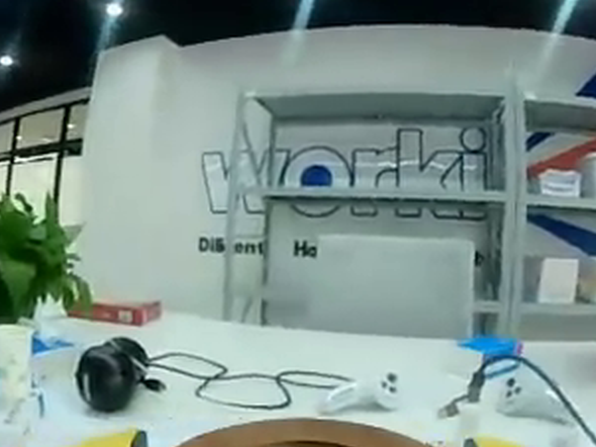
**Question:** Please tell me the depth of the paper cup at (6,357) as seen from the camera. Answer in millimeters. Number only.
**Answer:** 395

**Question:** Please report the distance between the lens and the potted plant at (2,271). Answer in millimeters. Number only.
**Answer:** 542

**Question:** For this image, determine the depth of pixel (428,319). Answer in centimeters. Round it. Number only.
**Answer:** 105

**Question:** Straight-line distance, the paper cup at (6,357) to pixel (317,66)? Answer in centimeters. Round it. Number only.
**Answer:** 274

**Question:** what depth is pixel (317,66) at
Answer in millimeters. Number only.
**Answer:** 2789

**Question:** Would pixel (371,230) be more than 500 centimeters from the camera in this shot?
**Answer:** No.

